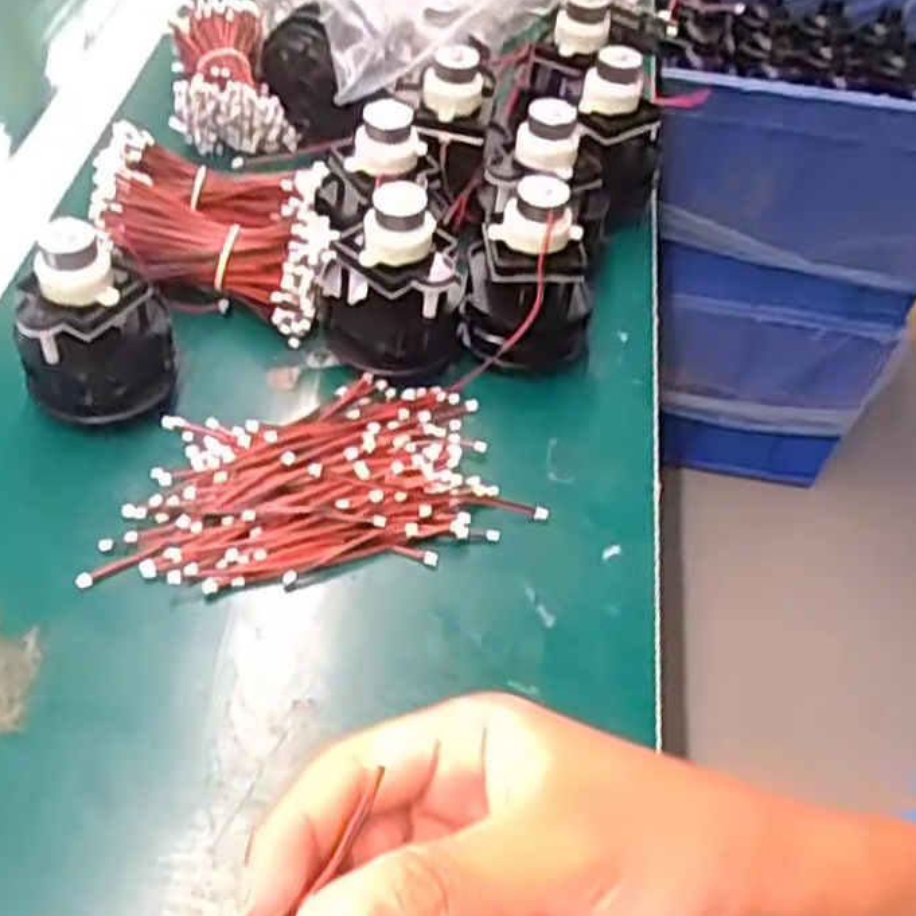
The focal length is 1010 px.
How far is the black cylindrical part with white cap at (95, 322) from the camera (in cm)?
45.8
